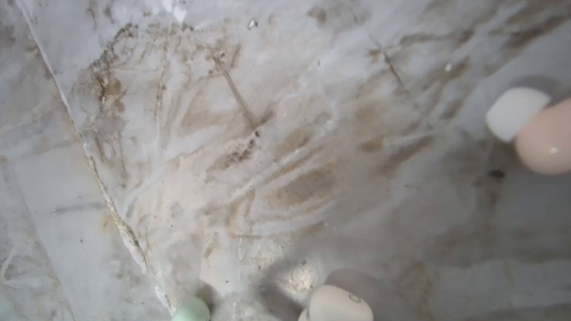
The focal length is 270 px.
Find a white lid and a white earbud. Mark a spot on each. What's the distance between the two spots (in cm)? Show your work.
White lid: at (522, 102), depth ≈ 6.4 cm
White earbud: at (337, 317), depth ≈ 9.2 cm
Gap across the image ≈ 7.2 cm
Depth gap = 9.2 - 6.4 = 2.8 cm
Distance = sqrt(gap across the image^2 + depth gap^2) = sqrt(7.2^2 + 2.8^2) = 7.7 cm
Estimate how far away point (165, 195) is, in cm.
13.0
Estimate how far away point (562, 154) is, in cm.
6.1
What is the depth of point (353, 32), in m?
0.086
